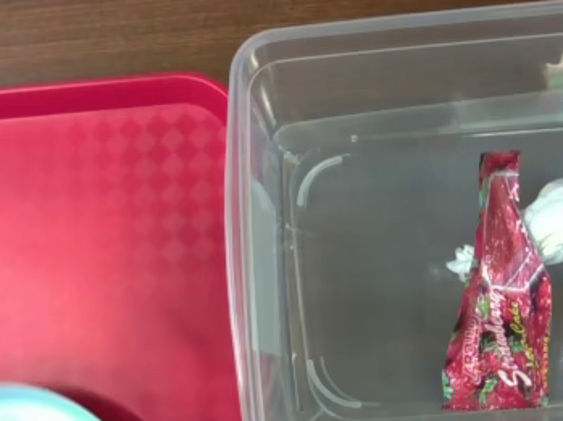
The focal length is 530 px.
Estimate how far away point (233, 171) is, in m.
0.213
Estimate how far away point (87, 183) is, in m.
0.323
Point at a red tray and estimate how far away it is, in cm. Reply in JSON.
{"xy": [7, 213], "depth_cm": 32.3}
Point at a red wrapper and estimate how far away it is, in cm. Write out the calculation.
Pixel: (497, 355)
Opposite edges: (494, 408), (504, 152)
Apparent size = sqrt((504 - 494)^2 + (408 - 152)^2) = 256 px
Physical size ≈ 13.2 cm
Distance from the camera = focal length * physical size / apparent size = 530 * 13.2 / 256 = 27.3 cm
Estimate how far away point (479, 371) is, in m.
0.273
